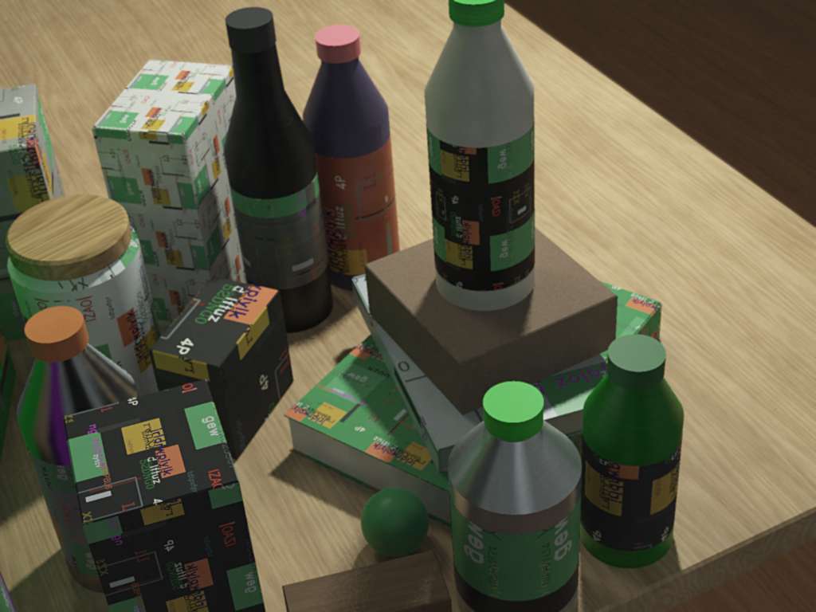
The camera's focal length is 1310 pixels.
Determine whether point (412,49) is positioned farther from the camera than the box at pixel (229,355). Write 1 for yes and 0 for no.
1

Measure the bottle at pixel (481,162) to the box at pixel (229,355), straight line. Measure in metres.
0.199 m

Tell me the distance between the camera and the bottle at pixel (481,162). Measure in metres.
0.725 m

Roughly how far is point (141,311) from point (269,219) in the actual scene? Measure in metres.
0.109 m

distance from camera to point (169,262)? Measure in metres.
0.908 m

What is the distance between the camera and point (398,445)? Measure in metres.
0.794 m

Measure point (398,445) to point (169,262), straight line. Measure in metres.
0.228 m

